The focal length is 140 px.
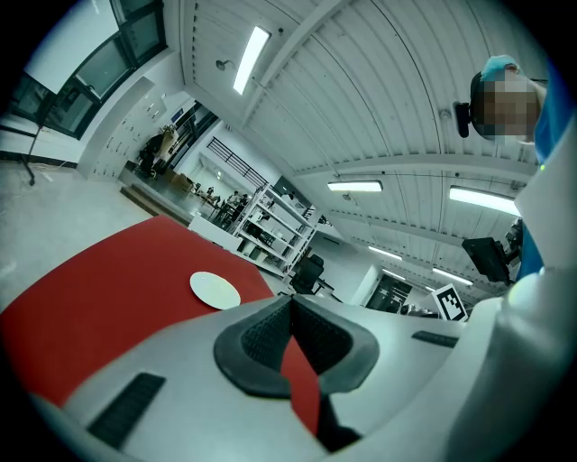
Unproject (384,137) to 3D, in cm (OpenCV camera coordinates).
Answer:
(131.6, -126.9, 142.5)

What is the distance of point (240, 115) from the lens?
2575 mm

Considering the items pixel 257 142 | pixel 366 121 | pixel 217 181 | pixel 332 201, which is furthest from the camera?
pixel 217 181

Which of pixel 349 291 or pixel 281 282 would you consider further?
pixel 349 291

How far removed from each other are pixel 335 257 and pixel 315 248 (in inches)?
37.32

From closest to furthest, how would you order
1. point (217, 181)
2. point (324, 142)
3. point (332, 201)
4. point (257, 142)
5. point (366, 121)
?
point (366, 121) → point (324, 142) → point (257, 142) → point (332, 201) → point (217, 181)

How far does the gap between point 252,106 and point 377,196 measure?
10.138 ft

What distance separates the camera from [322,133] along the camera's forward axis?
6.779 ft

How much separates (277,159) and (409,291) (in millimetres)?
6778

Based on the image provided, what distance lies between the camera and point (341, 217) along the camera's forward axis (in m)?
4.301

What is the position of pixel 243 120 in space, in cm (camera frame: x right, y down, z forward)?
(-100.7, -248.1, 251.3)

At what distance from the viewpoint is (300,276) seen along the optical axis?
276.0 cm

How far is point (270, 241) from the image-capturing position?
16.610 ft

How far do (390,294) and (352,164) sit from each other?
538.5 cm

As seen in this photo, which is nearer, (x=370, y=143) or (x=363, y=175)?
(x=370, y=143)

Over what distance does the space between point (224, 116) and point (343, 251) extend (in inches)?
229.89

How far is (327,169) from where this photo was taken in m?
2.702

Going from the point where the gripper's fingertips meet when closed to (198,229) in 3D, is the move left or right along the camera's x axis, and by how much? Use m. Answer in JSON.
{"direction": "left", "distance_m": 0.578}

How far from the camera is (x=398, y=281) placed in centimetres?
450.4

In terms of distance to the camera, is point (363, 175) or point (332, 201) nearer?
point (363, 175)

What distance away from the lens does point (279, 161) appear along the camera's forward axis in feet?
11.772

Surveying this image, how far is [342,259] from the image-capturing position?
16.766 feet

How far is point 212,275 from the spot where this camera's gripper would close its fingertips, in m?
0.385

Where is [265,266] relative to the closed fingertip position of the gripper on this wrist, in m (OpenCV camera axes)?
(-0.624, 0.931, 3.448)

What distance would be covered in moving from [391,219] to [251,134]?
4.162 m

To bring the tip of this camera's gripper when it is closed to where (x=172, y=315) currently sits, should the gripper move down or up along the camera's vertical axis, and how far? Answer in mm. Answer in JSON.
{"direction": "down", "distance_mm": 102}

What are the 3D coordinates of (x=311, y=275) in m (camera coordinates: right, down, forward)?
(0.484, 0.962, 2.764)
